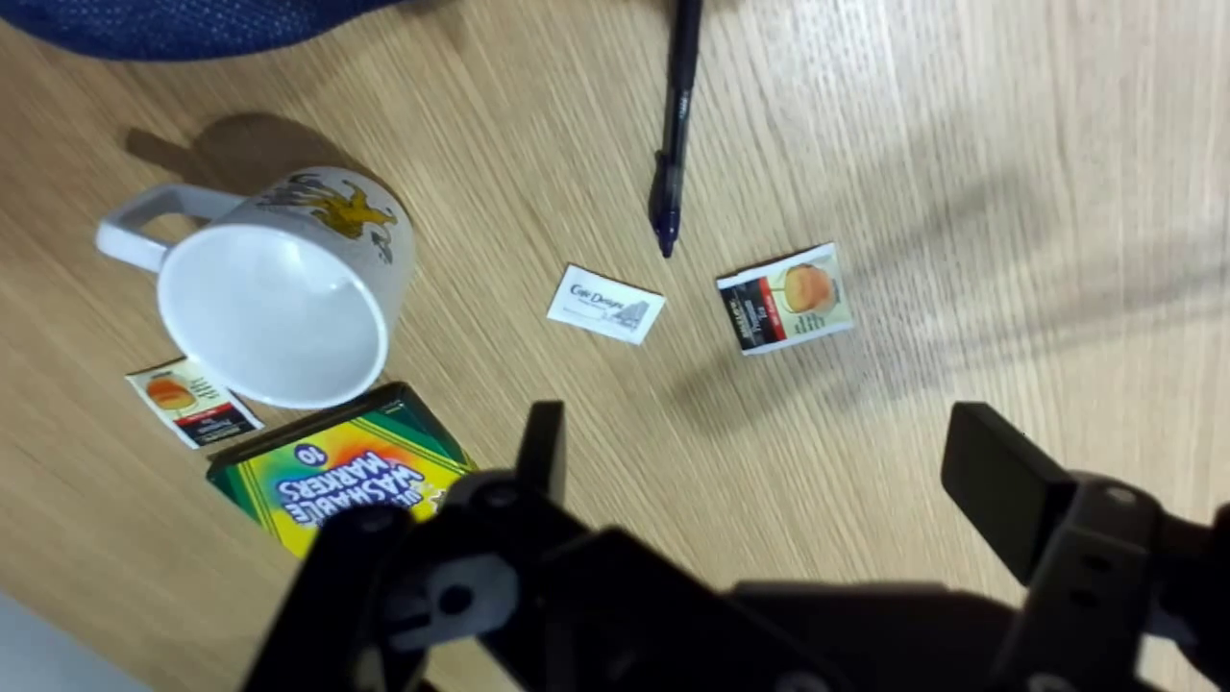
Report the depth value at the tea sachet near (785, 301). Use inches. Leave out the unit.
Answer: 15.4
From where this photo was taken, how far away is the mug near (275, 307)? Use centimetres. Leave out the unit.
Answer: 35.7
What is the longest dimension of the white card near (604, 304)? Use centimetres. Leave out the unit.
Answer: 5.8
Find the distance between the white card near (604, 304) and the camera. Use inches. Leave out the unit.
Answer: 15.7
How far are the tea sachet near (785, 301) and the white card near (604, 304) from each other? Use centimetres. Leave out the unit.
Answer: 10.1
